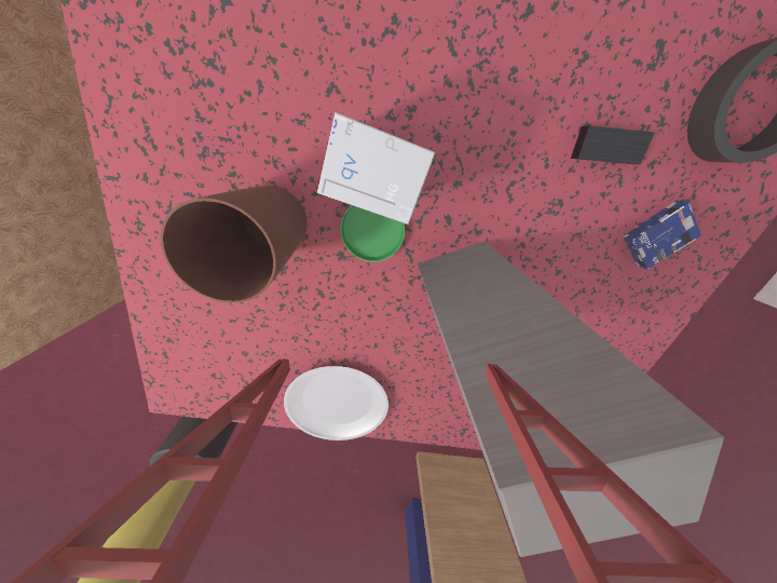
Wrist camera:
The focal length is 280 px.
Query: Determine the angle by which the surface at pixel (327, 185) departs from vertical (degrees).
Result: 90
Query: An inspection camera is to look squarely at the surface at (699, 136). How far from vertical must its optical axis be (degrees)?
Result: 90
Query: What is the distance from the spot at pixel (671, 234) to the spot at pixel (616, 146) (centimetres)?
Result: 12.2
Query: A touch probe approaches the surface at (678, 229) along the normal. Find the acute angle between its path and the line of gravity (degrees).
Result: 0
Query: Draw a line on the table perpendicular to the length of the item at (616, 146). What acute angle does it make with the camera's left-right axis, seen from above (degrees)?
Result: 81
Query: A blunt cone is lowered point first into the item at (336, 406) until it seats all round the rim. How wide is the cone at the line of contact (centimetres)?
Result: 13.8
